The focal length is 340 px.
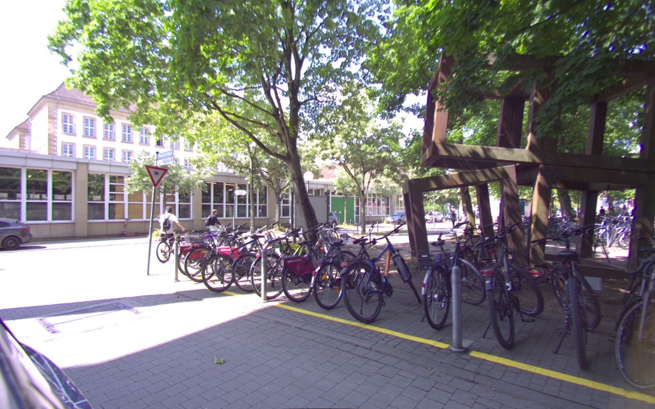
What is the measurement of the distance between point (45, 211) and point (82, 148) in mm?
41766

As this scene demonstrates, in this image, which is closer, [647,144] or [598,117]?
[647,144]

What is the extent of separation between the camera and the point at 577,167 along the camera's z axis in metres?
6.93

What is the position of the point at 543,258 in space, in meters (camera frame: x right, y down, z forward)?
(4.52, 1.11, 6.96)

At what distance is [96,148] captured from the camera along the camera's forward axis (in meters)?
55.7

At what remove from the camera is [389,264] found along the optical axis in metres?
9.61

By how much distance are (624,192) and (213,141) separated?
14259 mm

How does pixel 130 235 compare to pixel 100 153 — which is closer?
pixel 130 235

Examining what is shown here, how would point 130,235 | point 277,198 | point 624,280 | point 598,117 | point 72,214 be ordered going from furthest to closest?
1. point 277,198
2. point 130,235
3. point 72,214
4. point 598,117
5. point 624,280

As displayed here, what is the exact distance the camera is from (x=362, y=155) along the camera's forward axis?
21.5m

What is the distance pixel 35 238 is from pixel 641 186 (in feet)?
85.8

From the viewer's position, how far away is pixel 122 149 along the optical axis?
5862cm

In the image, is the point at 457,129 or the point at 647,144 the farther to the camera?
the point at 457,129

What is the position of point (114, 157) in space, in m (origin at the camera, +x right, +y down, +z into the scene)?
(-35.25, -7.59, 57.59)

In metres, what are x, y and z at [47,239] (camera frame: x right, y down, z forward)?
(-16.06, 2.02, 19.85)

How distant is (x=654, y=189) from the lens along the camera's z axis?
6.62 metres

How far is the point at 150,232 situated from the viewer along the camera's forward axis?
24267 mm

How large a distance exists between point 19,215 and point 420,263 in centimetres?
2205

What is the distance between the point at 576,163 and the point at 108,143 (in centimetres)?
6530

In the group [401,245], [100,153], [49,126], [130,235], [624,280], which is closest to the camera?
[624,280]

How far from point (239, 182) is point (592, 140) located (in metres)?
25.2

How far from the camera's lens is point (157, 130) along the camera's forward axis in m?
11.0

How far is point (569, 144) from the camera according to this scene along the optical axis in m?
22.6
